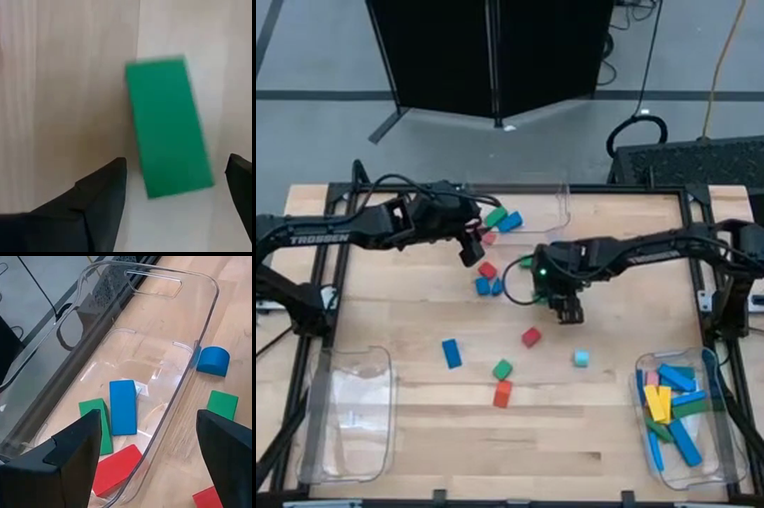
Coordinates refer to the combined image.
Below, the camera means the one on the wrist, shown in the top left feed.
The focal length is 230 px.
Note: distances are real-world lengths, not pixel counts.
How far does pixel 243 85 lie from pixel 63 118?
95 millimetres

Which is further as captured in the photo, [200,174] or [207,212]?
[207,212]

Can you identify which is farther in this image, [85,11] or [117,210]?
[85,11]

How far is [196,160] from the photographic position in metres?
0.095

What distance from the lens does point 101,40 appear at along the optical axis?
0.373ft

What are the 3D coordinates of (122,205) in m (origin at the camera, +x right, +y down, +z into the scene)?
(-0.001, 0.033, 0.097)

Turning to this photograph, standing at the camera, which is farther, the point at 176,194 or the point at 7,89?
the point at 7,89

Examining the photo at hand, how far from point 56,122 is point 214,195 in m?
0.092

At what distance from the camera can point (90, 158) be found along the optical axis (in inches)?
4.70

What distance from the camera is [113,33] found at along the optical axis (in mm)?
113

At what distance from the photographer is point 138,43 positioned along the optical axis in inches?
4.48

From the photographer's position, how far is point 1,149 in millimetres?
119

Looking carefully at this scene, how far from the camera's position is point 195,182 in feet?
0.307

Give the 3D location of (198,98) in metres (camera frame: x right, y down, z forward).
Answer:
(0.038, -0.015, 0.116)

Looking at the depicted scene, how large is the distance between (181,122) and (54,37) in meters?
0.072

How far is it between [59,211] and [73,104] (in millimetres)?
66

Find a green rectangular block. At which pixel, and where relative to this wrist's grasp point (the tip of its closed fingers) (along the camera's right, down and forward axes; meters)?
(169, 126), offset (-0.006, -0.019, -0.008)

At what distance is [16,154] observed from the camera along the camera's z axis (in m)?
0.119
